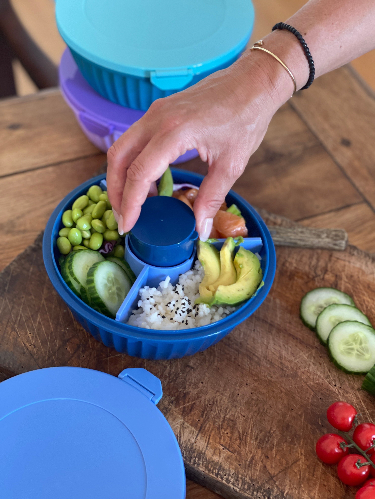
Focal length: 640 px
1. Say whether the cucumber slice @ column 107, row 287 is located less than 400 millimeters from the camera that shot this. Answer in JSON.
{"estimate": false}
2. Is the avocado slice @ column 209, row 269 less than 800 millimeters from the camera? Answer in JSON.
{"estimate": true}
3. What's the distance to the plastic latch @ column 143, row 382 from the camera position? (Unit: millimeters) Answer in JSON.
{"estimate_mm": 533}
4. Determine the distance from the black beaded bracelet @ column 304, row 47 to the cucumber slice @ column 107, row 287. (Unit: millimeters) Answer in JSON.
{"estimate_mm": 257}
